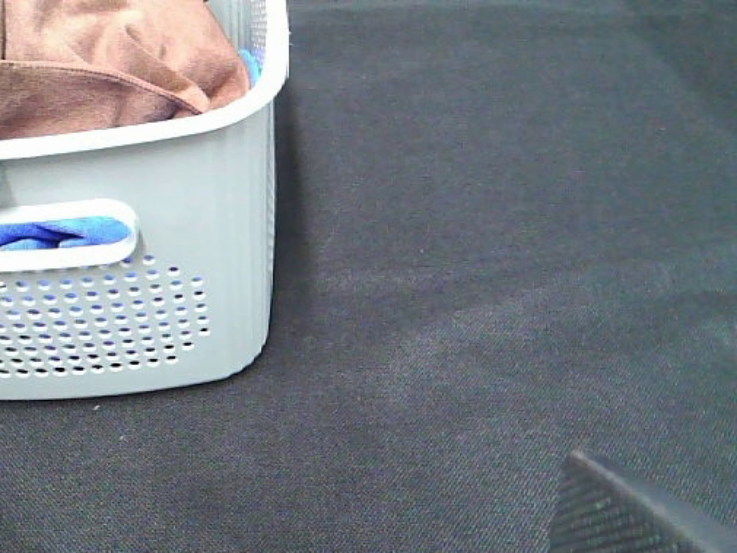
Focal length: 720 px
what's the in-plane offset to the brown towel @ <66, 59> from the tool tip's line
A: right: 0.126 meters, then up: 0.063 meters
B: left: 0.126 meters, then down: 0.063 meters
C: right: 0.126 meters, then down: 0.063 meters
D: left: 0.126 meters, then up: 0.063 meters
D
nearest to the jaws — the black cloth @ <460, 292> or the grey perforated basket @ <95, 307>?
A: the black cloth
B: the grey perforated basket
B
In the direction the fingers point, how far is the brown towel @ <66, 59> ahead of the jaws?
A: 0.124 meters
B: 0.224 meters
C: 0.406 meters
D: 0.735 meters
C
